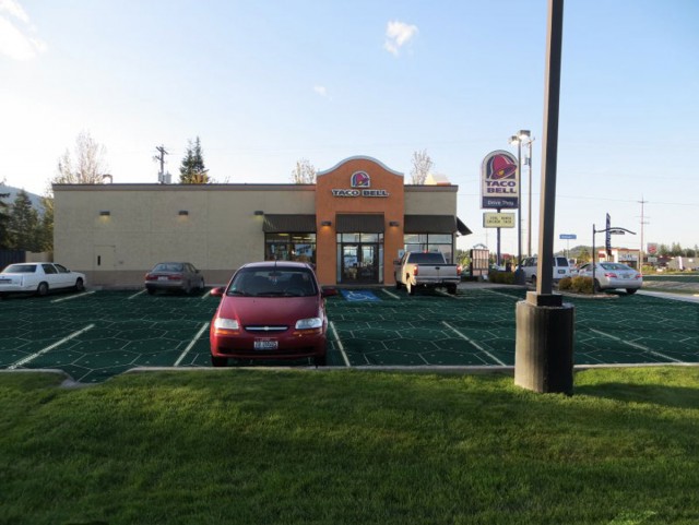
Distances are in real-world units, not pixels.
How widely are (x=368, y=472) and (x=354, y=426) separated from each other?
0.85 metres

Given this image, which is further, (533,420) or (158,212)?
(158,212)

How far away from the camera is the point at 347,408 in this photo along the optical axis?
15.9 ft

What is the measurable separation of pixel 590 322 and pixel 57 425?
12.2 metres

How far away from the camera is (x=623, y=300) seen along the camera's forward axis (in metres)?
18.7

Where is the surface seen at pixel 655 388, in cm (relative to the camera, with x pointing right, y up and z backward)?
(372, -152, -584)

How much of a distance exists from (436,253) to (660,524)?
61.7ft

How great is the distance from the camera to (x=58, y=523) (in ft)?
9.57

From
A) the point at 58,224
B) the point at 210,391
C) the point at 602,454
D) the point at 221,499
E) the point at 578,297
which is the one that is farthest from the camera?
the point at 58,224

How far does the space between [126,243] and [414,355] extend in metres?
23.3

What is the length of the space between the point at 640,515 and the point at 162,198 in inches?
1095

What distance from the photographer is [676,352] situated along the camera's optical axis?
9031 millimetres

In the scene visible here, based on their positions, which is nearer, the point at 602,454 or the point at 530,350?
the point at 602,454

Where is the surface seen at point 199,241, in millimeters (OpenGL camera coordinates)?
(-8518, 1177, -27297)

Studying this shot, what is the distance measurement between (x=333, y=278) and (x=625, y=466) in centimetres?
2346

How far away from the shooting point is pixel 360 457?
384 cm

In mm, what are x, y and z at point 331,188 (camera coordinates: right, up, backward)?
(-1013, 4174, -27047)

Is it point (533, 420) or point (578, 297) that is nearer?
point (533, 420)

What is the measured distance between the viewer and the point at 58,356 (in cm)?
830

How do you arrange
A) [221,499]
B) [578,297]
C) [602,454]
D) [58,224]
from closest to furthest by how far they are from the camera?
[221,499] < [602,454] < [578,297] < [58,224]

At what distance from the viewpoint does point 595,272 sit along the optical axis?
22.7 m

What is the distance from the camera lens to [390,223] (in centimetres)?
2716

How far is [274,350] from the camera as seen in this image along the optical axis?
22.5ft
